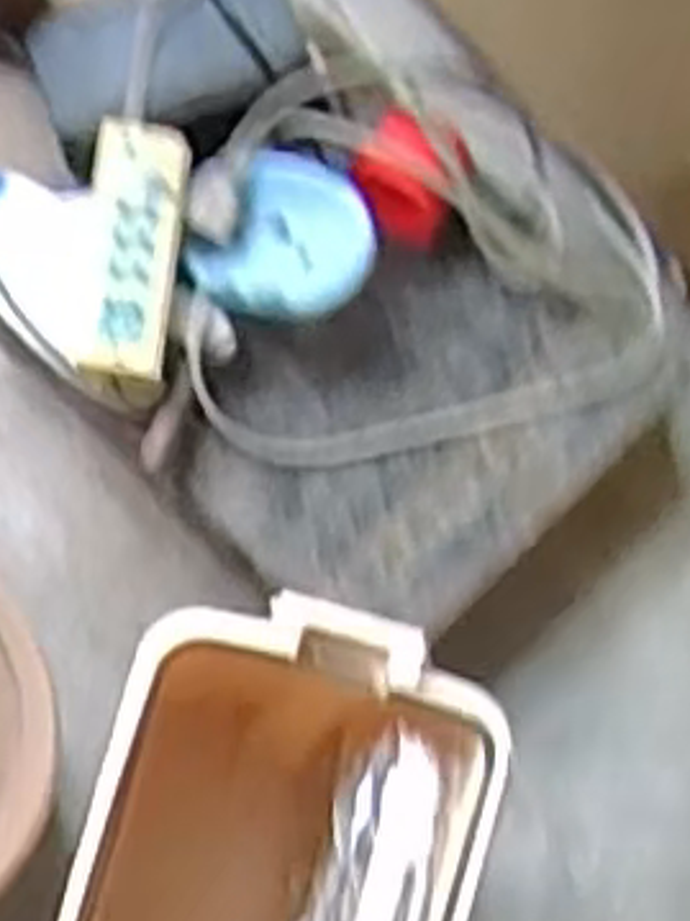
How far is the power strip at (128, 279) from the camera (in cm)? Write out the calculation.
Opposite edges: (146, 122), (112, 386)
Real span ≈ 16.7 cm
Apparent span = √((146 − 112)² + (386 − 122)²) = 266 px
Focal length ≈ 1520 px
Depth = focal length × real span ÷ apparent span = 1520 × 16.7 ÷ 266 = 95.4 cm
